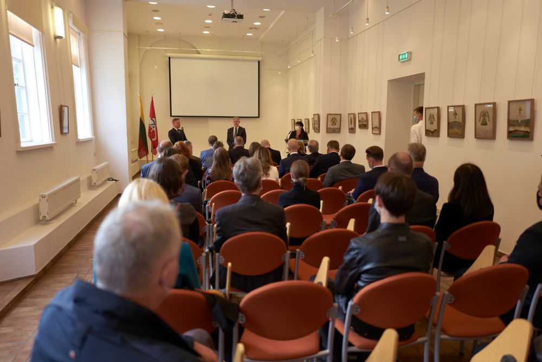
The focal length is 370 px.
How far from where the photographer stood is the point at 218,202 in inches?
170

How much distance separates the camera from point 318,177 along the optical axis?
22.1ft

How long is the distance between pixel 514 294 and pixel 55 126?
251 inches

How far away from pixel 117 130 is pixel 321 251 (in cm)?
754

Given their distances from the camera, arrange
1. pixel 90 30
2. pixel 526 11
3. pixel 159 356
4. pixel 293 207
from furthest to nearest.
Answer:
pixel 90 30, pixel 526 11, pixel 293 207, pixel 159 356

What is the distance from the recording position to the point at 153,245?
0.91 m

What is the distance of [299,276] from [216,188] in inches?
95.1

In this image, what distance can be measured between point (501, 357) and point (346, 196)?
3951mm

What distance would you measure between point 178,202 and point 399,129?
22.9ft

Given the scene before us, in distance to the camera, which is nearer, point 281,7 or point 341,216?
point 341,216

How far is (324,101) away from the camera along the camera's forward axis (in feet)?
34.8

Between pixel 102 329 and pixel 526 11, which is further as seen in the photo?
pixel 526 11

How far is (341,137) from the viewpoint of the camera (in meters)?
10.9

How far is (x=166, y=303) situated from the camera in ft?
5.17

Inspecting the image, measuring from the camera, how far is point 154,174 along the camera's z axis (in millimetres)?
2811

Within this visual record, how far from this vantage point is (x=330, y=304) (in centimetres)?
185

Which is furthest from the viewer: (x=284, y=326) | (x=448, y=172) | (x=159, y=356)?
(x=448, y=172)

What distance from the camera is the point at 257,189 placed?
2.97 meters

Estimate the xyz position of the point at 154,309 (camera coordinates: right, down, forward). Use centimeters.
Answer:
(-32, 35, 101)

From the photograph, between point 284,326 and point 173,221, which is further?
point 284,326

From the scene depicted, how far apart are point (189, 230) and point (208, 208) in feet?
5.61

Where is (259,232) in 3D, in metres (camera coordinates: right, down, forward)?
(-0.08, 0.36, 2.62)

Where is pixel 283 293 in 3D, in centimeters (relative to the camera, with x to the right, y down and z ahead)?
(6, 52, 171)
